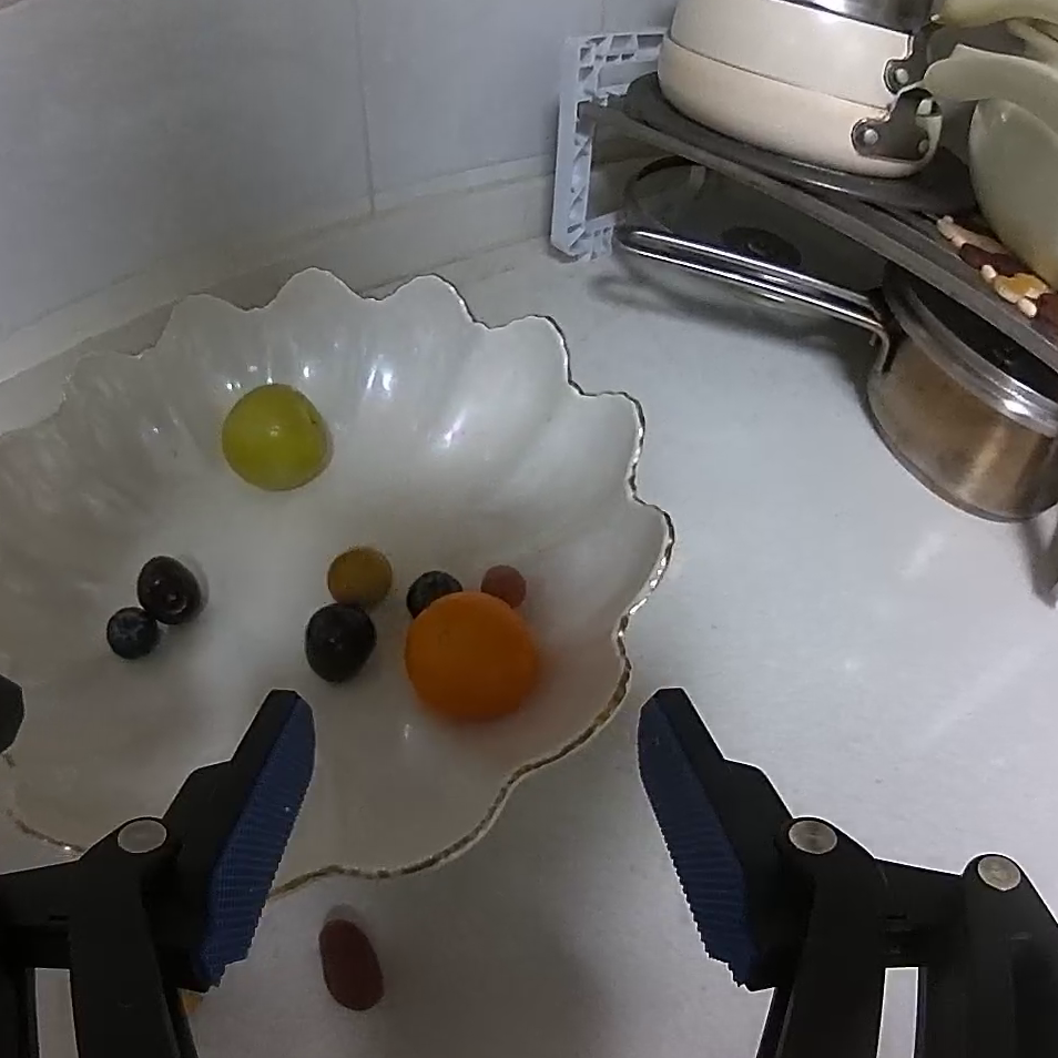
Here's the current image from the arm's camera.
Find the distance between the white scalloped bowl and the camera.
31.1 centimeters
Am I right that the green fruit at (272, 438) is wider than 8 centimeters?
no
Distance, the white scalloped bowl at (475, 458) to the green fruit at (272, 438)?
9.2 centimeters
